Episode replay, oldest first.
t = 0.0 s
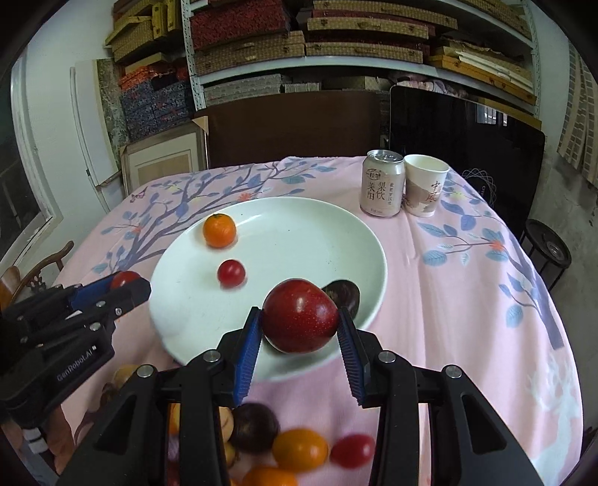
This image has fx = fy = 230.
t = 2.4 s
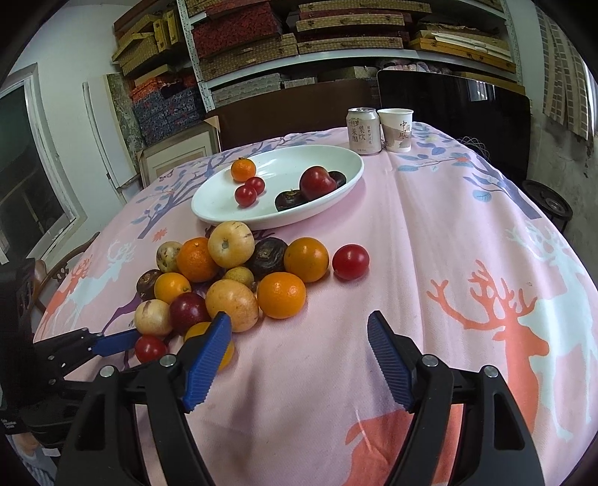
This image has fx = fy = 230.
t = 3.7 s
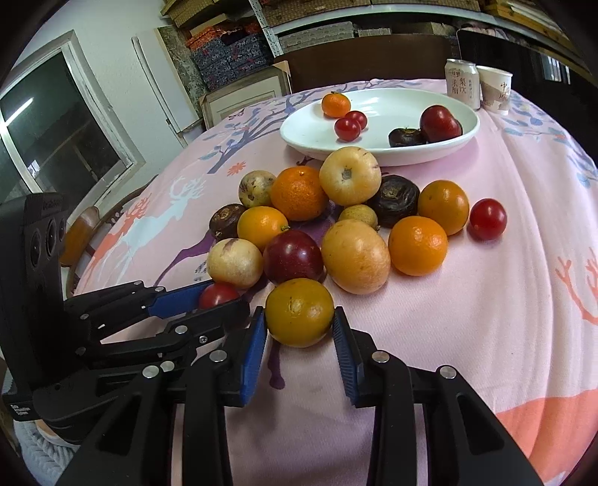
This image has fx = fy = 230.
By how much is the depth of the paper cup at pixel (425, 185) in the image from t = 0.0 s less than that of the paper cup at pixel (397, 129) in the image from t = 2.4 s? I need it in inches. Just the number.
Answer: 3.0
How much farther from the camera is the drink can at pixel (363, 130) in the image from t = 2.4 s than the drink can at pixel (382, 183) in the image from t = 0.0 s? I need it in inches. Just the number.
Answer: 3.1
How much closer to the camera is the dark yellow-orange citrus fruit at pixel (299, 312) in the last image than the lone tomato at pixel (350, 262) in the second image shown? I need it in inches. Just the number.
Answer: 3.0
